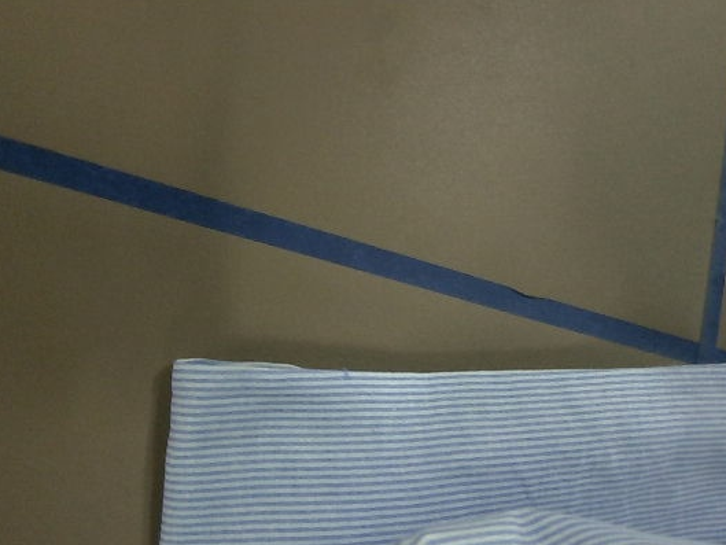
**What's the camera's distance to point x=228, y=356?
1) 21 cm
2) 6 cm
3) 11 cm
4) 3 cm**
1

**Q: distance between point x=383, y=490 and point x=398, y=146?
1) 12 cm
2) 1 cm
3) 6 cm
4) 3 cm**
1

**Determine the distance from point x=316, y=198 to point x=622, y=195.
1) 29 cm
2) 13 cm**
2

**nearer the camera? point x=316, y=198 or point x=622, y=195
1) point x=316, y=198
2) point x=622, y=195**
1

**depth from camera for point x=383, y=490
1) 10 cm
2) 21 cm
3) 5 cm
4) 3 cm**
2

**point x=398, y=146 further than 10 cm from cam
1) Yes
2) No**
1

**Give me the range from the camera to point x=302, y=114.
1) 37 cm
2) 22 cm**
2

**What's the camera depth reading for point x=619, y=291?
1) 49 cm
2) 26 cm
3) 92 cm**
2

